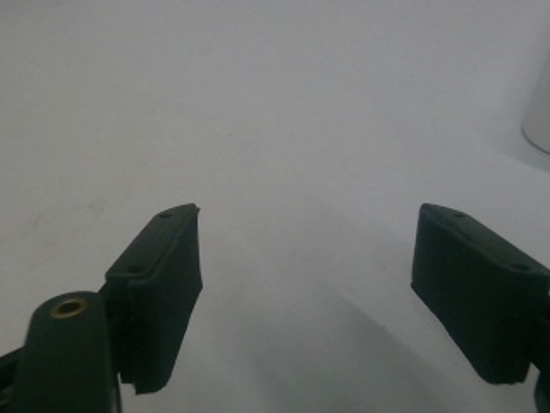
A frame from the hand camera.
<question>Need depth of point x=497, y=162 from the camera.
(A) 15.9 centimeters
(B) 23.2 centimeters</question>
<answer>(A) 15.9 centimeters</answer>
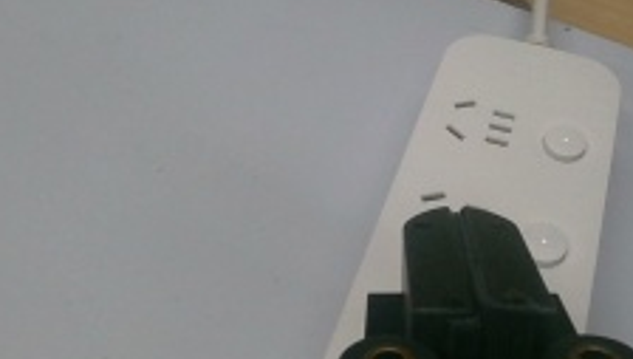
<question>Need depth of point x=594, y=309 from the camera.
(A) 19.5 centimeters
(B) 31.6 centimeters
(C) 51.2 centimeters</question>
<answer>(A) 19.5 centimeters</answer>
